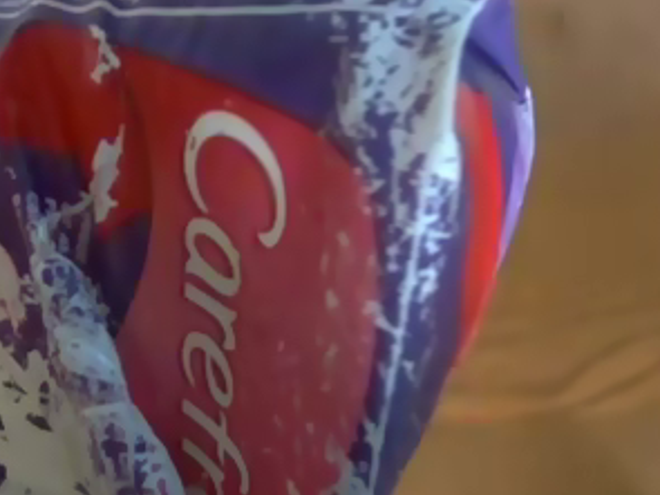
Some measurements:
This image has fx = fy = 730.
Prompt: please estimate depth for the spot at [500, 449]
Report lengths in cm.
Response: 44.5

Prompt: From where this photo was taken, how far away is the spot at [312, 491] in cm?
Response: 6.4

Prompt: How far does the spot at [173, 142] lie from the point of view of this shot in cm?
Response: 7.0

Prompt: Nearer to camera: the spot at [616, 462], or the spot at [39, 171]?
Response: spot at [39, 171]

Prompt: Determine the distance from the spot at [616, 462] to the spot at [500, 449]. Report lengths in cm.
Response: 9.7

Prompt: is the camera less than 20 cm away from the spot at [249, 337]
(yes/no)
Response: yes

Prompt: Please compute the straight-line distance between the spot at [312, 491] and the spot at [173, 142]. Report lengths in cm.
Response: 3.5

